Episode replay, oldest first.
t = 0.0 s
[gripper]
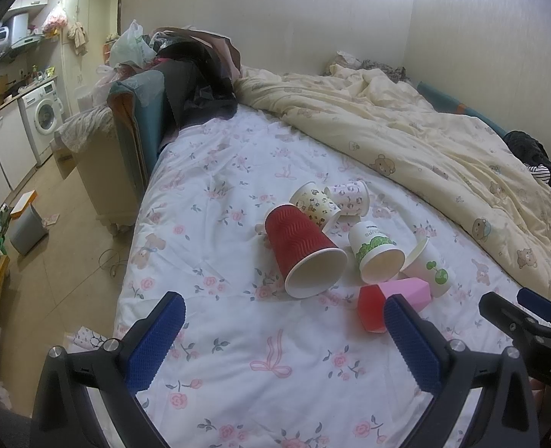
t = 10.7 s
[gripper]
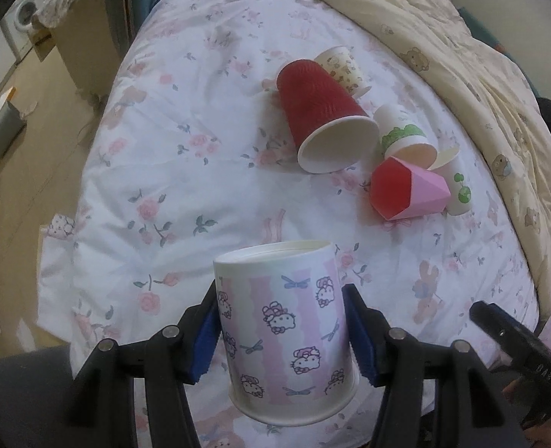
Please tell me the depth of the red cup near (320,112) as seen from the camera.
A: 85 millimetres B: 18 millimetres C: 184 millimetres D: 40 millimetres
C
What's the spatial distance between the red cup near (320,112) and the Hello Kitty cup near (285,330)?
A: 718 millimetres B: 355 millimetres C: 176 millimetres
C
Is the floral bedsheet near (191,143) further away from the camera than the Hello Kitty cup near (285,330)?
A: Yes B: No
A
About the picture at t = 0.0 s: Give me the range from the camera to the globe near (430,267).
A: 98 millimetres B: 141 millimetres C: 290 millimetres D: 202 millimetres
C
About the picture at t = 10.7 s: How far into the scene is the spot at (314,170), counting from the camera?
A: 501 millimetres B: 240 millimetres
B
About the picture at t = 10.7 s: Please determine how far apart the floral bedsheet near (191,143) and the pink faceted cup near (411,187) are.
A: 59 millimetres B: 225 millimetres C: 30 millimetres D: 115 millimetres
B
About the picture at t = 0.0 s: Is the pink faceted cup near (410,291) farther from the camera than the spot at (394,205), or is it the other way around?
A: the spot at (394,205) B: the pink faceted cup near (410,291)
A
